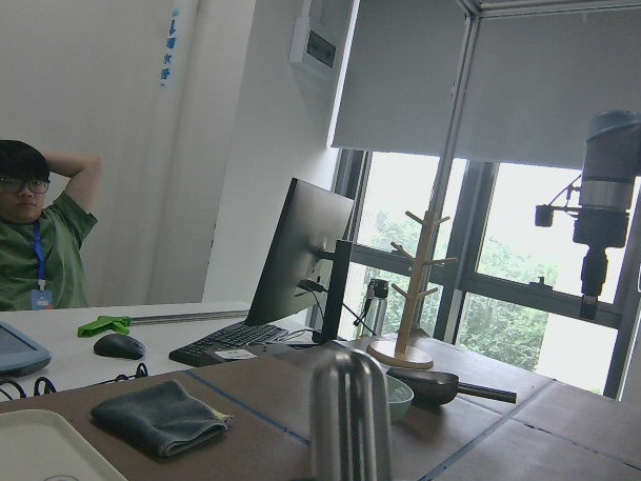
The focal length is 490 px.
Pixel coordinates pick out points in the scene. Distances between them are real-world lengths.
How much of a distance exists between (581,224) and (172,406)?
690mm

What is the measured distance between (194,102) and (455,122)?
5.412ft

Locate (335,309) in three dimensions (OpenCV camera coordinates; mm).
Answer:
(37, 177, 1245)

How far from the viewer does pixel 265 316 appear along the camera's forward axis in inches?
41.73

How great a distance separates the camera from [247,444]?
0.588 meters

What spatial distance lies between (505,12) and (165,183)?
1924 millimetres

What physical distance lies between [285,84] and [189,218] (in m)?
0.926

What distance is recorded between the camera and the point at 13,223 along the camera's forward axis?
61.45 inches

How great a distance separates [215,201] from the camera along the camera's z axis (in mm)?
2536

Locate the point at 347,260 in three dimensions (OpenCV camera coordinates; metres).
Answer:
(0.070, 0.051, 1.247)

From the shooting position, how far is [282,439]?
61.7 cm

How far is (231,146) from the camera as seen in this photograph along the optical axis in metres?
2.502

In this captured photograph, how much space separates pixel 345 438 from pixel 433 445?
608mm

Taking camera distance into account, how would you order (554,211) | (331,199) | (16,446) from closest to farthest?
1. (16,446)
2. (554,211)
3. (331,199)

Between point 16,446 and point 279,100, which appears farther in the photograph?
point 279,100

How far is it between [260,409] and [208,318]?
0.885m

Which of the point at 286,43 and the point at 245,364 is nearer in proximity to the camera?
the point at 245,364

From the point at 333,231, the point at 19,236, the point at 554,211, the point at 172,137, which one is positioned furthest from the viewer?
the point at 172,137

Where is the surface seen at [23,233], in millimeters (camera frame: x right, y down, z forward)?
(-944, -23, 1550)

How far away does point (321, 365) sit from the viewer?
0.156 meters

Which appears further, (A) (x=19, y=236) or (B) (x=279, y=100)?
(B) (x=279, y=100)

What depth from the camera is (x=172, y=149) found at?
105.96 inches

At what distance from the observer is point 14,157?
1.565 m
